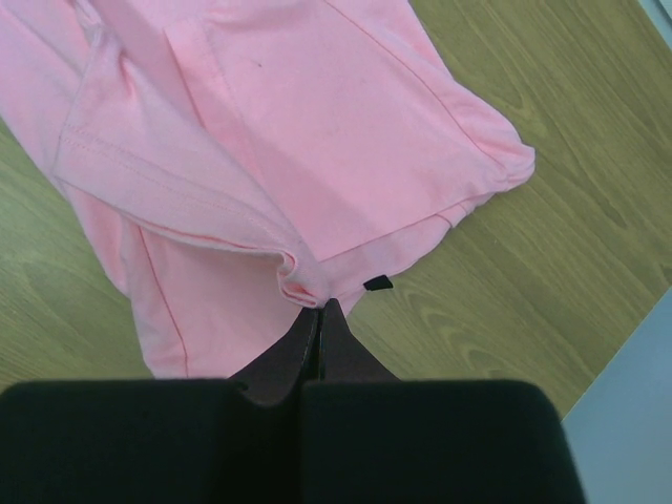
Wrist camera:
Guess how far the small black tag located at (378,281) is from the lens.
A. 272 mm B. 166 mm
A
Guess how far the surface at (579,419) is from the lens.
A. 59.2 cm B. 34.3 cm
B
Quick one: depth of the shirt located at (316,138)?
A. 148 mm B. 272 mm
B
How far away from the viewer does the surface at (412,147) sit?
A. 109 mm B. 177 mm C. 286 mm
C
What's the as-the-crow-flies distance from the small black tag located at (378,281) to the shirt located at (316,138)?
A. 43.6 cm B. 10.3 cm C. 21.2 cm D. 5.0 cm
B
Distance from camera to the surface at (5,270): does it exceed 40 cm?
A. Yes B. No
B
